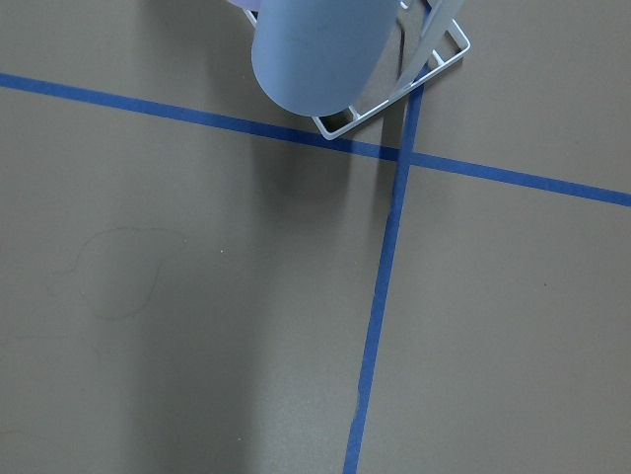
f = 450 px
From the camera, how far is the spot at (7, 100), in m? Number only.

0.342

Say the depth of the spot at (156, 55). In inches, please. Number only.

13.7

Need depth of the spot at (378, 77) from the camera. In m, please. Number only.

0.354

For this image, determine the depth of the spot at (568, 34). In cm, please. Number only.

36.3

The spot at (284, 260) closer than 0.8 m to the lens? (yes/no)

Yes.

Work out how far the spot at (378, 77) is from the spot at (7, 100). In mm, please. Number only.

283

